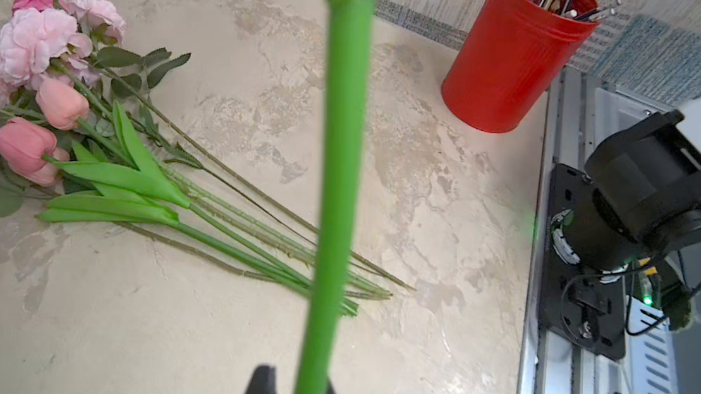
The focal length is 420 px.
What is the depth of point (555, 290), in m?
0.395
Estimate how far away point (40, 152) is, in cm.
36.3
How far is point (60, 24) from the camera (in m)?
0.399
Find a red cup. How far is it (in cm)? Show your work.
Pixel: (523, 41)
Edge pixels: (471, 125), (542, 9)
Size in pixels = sqrt((542 - 471)**2 + (125 - 9)**2) = 136 px
True size ~ 14.9 cm
Distance = focal length * true size / size in pixels = 420 * 14.9 / 136 = 46.0 cm
